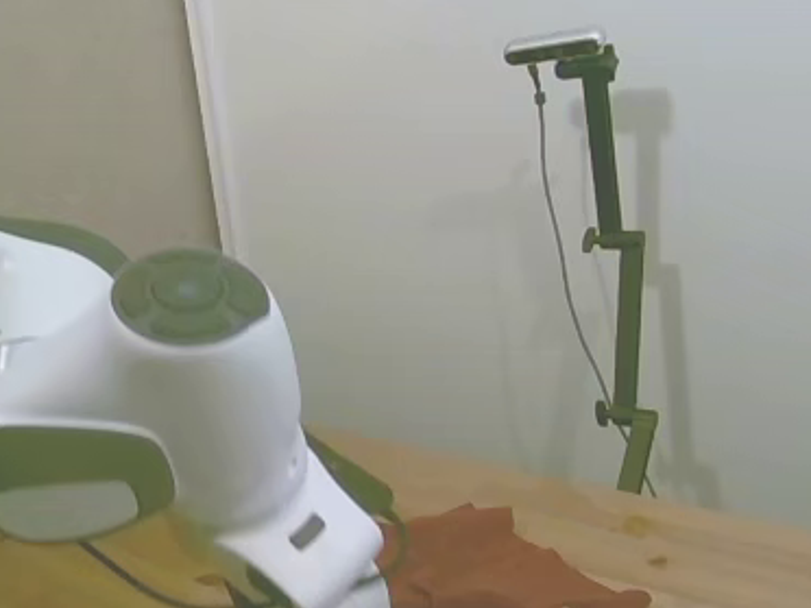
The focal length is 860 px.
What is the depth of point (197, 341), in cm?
37.1
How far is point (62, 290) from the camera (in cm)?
45.4
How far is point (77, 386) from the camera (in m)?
0.39
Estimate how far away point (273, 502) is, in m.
0.45
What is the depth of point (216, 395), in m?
0.38
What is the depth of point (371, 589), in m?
0.47
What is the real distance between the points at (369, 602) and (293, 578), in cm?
5.2
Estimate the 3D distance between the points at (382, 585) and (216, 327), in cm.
19.4
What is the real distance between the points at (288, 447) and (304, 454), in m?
0.03
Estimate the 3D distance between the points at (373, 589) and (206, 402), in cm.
16.6
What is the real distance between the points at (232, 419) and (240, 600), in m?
0.24
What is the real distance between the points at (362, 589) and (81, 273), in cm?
23.1
